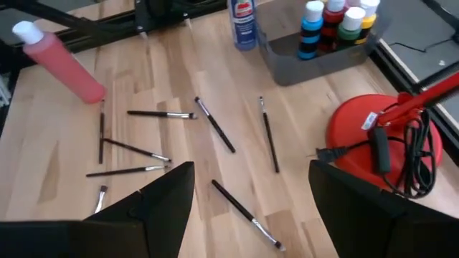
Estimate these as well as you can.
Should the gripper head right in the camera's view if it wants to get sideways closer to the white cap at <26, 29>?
no

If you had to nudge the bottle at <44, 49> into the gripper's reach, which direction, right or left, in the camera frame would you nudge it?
right

